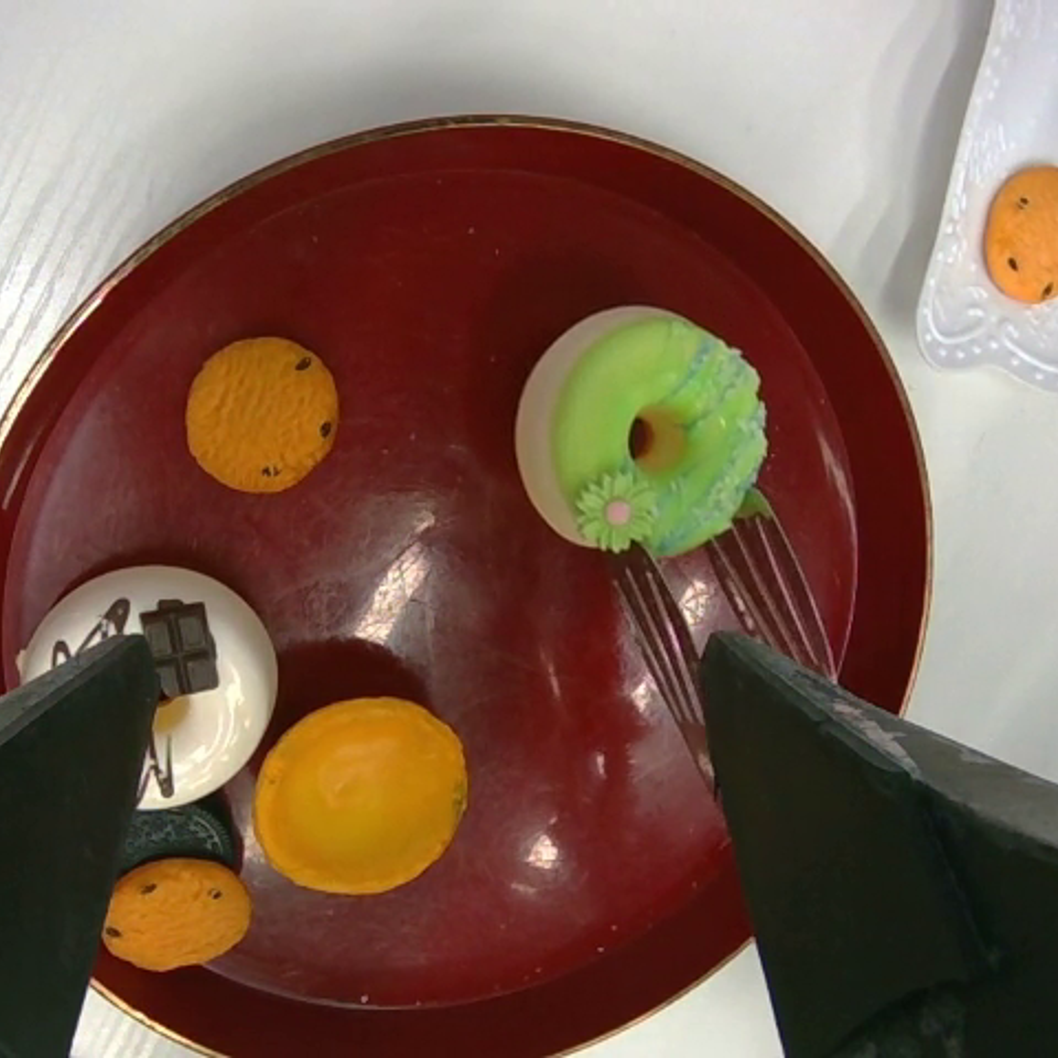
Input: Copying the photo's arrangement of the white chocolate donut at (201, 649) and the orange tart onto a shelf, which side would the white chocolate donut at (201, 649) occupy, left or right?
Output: left
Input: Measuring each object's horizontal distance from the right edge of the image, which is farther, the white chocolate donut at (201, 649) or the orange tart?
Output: the white chocolate donut
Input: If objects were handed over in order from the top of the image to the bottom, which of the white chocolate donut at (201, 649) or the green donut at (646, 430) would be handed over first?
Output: the green donut
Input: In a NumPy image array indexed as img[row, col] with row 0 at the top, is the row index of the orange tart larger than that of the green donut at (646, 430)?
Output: yes
